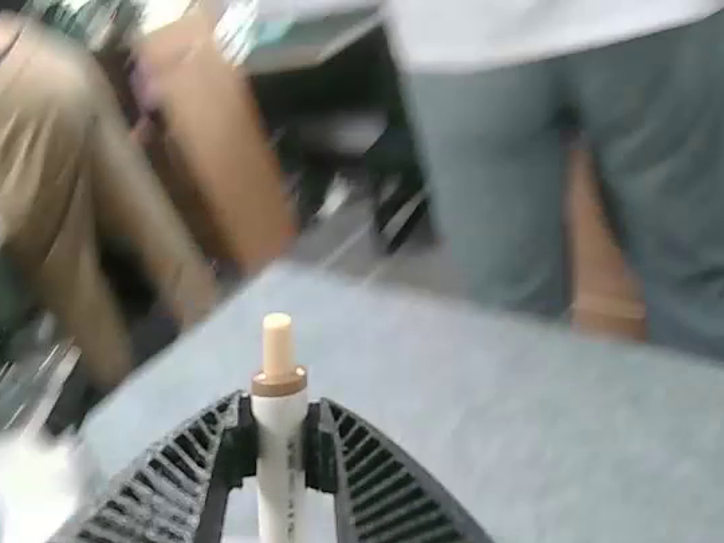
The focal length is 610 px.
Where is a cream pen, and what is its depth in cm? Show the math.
Pixel: (279, 469)
Edges: (257, 478), (305, 477)
Apparent size = √((305 - 257)² + (478 - 477)²) = 48 px
True size ≈ 1.1 cm
Depth = focal length · true size / apparent size = 610 · 1.1 / 48 = 14.0 cm
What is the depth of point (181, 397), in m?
0.705
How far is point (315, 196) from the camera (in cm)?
228.8
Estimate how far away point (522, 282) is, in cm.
75.2
